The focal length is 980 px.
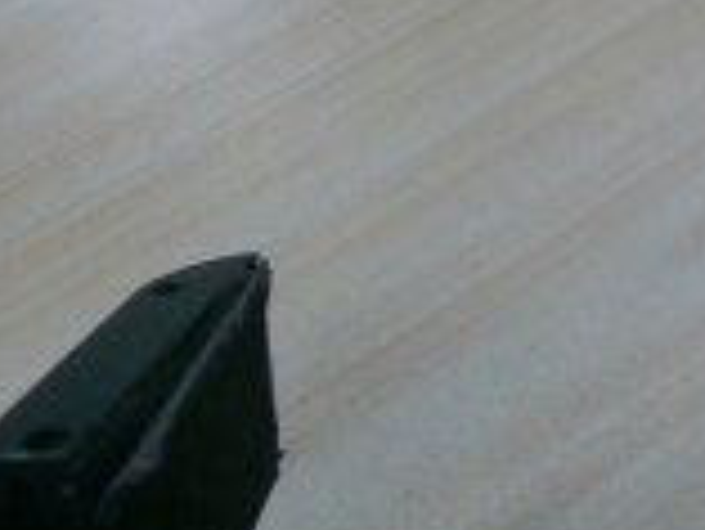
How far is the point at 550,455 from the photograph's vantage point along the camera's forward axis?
136 millimetres

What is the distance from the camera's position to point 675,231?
14.9 centimetres

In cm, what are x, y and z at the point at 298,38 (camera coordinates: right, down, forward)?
(-0.9, -4.4, 19.3)

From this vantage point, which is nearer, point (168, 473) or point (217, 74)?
point (168, 473)

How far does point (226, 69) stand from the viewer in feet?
0.633

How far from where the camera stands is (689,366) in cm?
13.7

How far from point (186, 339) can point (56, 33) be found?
14.3 cm

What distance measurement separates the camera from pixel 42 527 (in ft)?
0.227

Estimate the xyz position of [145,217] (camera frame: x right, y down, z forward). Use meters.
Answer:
(-0.034, -0.008, 0.178)

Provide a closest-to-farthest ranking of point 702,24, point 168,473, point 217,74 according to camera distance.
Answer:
1. point 168,473
2. point 702,24
3. point 217,74

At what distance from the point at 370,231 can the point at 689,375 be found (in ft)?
0.189

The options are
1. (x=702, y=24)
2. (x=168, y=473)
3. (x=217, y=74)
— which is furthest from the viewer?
(x=217, y=74)

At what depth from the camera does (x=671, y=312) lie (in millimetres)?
142

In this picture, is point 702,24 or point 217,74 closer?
point 702,24

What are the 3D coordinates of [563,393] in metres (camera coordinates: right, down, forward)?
(0.031, 0.019, 0.140)

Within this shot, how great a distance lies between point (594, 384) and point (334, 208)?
0.180 feet

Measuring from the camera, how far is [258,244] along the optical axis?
169mm

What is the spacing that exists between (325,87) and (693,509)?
3.99 inches

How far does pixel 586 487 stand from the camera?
0.132 meters

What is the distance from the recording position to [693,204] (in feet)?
0.494

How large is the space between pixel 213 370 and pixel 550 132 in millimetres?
97

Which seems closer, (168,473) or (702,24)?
(168,473)
